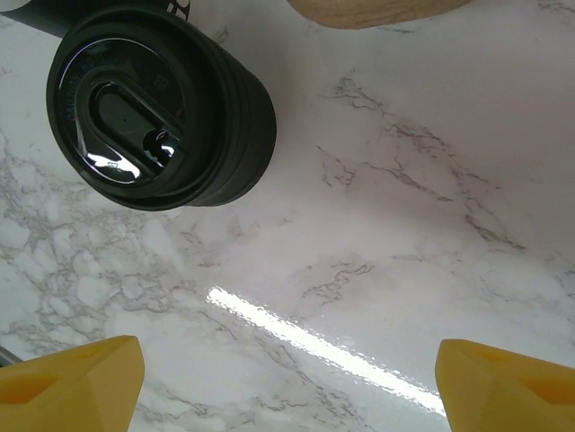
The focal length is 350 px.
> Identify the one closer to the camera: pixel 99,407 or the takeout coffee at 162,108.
pixel 99,407
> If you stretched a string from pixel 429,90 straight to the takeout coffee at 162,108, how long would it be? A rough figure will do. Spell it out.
thirteen centimetres
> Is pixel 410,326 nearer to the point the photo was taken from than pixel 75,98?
no
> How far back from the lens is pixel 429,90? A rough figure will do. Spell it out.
eighteen centimetres
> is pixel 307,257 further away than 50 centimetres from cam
no
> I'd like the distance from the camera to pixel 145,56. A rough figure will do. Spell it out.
fourteen centimetres
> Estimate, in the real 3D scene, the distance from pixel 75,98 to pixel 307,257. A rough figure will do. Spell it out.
fourteen centimetres
